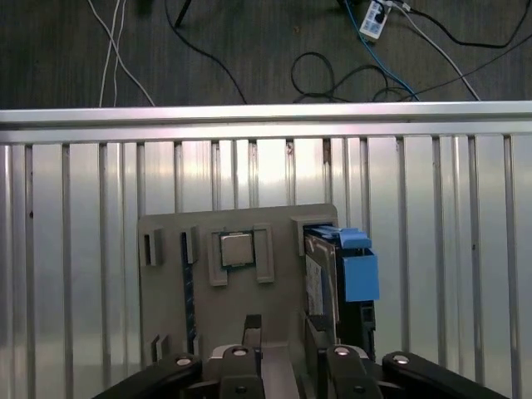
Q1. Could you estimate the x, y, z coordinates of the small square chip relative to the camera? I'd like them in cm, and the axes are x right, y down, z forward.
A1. (-2.9, 4.4, 33.4)

